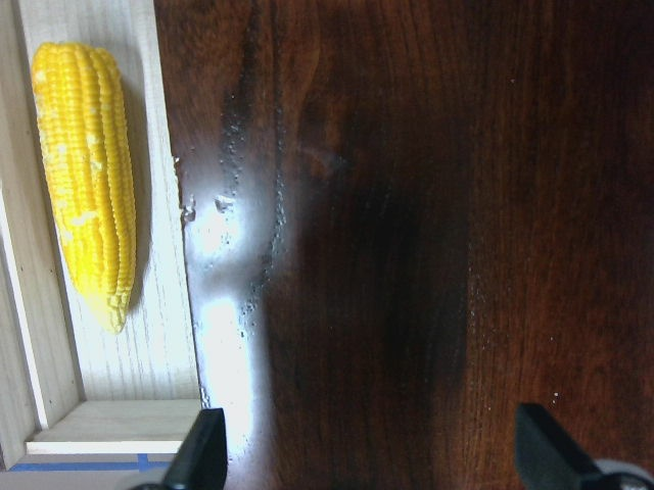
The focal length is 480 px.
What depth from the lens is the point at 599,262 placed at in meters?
0.241

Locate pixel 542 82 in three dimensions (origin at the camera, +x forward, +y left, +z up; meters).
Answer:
(0.223, -0.096, 0.076)

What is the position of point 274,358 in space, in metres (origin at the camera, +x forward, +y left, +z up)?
(0.256, 0.033, -0.062)

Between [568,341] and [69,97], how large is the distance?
29.4 cm

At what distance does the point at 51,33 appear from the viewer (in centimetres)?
30.3

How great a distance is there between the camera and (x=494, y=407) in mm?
261

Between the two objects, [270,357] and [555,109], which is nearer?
[555,109]

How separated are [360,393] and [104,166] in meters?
0.189

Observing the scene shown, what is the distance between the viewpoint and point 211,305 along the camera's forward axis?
9.85 inches

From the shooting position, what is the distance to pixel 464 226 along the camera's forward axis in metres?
0.239

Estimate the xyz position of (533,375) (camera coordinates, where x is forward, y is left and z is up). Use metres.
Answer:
(0.256, -0.107, -0.070)

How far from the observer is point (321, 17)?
0.218m

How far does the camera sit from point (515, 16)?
0.216 meters

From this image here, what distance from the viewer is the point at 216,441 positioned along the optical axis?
0.132m

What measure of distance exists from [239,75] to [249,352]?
0.141 metres

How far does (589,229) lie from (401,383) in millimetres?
125

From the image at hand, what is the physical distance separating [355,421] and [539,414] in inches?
5.78

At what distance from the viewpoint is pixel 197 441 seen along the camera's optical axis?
0.124m

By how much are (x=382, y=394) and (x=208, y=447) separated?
15.0cm

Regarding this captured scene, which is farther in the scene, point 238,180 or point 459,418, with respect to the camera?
point 459,418

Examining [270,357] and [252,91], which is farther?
[270,357]
